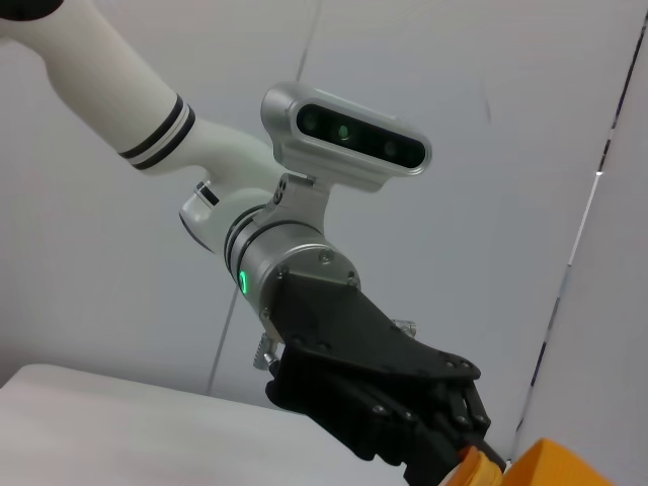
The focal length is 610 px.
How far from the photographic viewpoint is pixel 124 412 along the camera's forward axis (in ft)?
2.168

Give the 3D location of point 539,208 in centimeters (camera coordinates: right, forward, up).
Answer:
(28.7, 84.8, 5.0)

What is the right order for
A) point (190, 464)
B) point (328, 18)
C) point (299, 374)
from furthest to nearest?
point (328, 18)
point (190, 464)
point (299, 374)

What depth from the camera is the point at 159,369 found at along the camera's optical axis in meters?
0.757

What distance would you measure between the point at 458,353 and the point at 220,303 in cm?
33.7

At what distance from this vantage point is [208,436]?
66.4 cm

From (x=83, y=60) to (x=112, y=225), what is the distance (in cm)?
38.5

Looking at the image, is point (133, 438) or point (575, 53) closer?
point (133, 438)

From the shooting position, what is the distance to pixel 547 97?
0.825 meters

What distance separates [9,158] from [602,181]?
74.9cm

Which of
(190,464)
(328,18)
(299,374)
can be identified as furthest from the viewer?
(328,18)

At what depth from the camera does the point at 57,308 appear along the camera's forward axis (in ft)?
2.352

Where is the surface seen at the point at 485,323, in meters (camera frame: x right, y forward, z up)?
(0.215, 0.857, -0.110)

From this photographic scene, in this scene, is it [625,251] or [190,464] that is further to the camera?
[625,251]

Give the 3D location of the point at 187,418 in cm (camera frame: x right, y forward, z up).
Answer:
(-16.0, 69.1, -19.5)

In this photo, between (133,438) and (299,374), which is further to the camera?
(133,438)

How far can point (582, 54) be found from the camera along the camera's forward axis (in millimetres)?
827

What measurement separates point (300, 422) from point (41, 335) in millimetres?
324

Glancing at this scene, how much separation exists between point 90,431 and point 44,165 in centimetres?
29.6

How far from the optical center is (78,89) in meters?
0.367

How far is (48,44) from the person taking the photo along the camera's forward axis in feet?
1.143

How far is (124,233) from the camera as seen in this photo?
0.721 meters

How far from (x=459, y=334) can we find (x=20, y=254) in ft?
1.839
